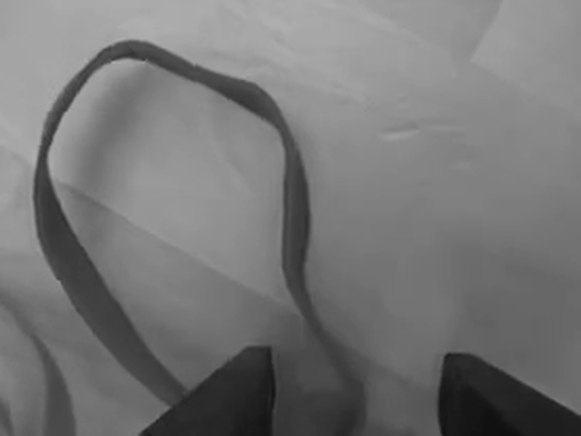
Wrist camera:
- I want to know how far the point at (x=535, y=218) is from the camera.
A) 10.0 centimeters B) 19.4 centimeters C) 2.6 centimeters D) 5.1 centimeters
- A)
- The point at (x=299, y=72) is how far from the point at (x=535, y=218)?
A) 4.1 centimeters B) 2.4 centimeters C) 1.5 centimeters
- A)
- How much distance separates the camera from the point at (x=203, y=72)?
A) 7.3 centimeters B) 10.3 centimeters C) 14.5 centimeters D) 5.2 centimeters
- B)
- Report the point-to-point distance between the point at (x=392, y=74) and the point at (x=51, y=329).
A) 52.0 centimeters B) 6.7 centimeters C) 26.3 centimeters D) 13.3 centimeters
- B)
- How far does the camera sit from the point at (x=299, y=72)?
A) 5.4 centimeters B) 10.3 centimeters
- B)
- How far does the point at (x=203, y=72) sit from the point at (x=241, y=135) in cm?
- 1.1 centimeters
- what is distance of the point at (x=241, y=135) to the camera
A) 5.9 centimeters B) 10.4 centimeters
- B)
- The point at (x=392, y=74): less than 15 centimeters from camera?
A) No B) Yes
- B)
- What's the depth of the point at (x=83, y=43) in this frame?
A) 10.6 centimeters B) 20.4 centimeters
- A)
